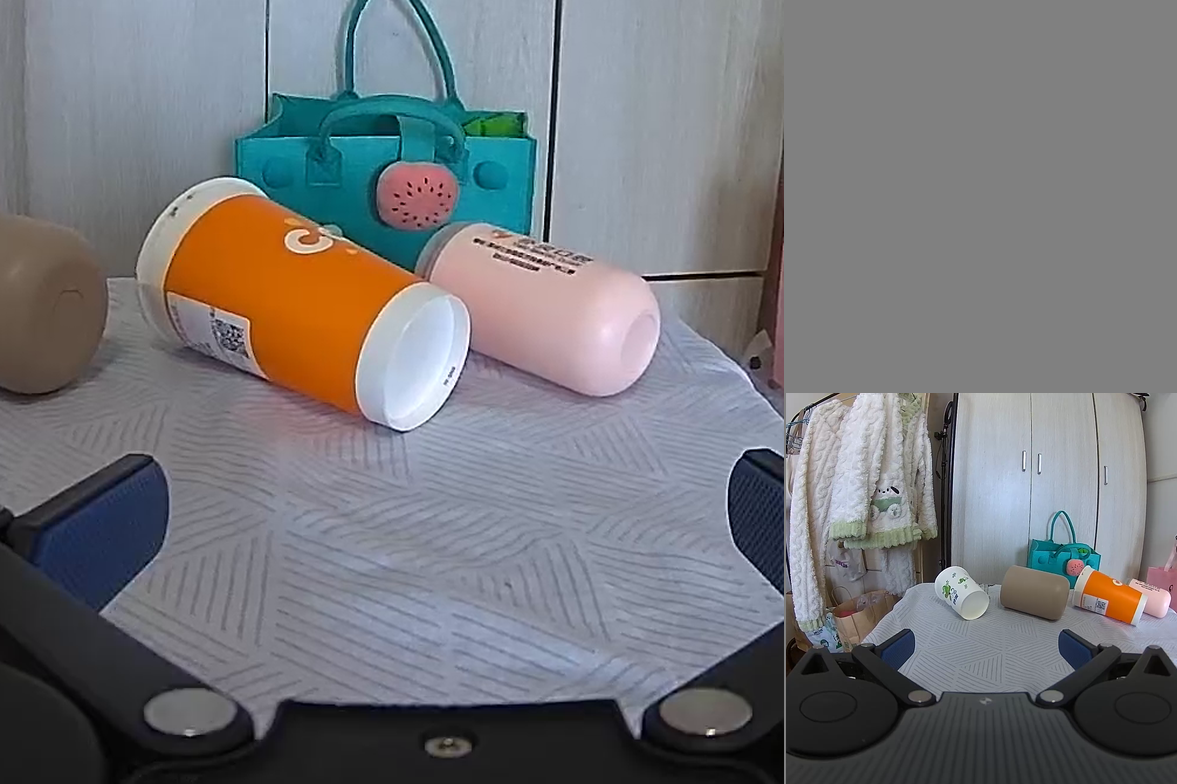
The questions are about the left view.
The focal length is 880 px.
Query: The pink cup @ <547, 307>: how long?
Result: 12.3 centimetres
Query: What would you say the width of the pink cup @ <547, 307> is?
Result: 5.8 centimetres
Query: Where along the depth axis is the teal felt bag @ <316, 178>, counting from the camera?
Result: 83.7 centimetres
